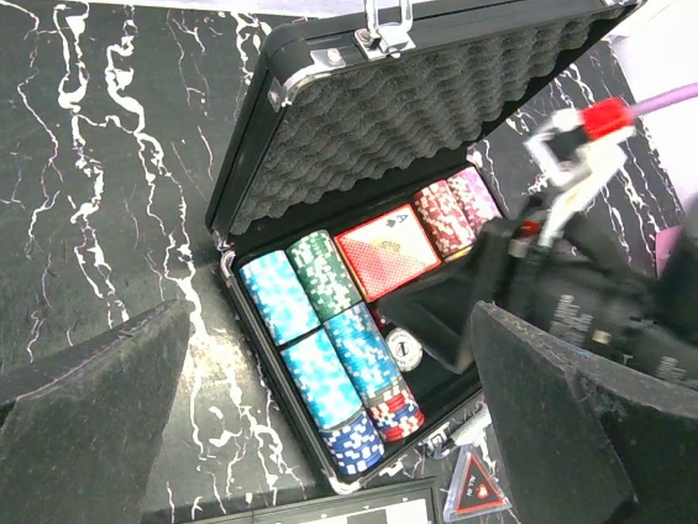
**Question:** Need to know how much deeper the point at (383, 325) is than the point at (660, 509). Give it in cm. Return JSON.
**Answer:** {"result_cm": 35.8}

**Question:** Of the point at (134, 193) and the point at (598, 85), is the latter farther from the camera? Return JSON.
**Answer:** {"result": true}

**Question:** Estimate the real-world distance between the point at (598, 85) and the point at (4, 108). Give it in cm. Return JSON.
**Answer:** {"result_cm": 74.1}

**Question:** Is the point at (4, 108) nearer the camera than the point at (510, 263), or is it the reverse? Return JSON.
**Answer:** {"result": "point at (510, 263)"}

**Question:** the depth at the point at (179, 257), in cm? Return JSON.
**Answer:** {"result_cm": 39.4}

